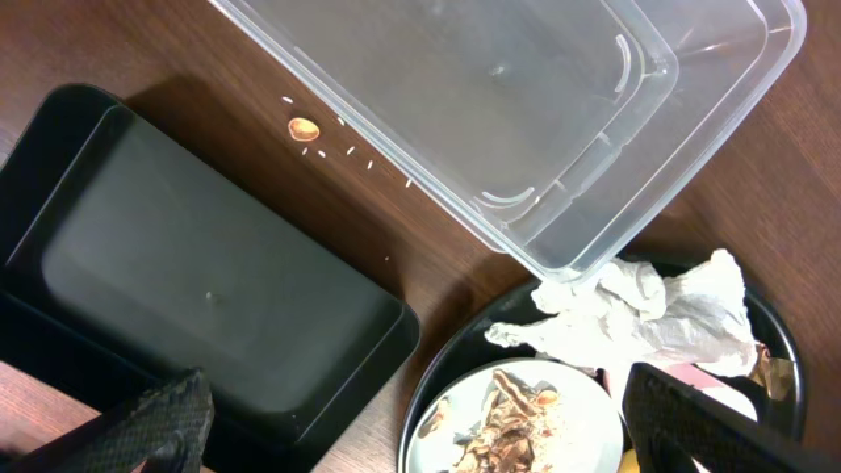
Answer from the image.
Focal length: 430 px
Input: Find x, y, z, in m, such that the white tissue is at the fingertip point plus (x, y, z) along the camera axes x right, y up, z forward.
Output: [0.160, -0.025, 0.222]
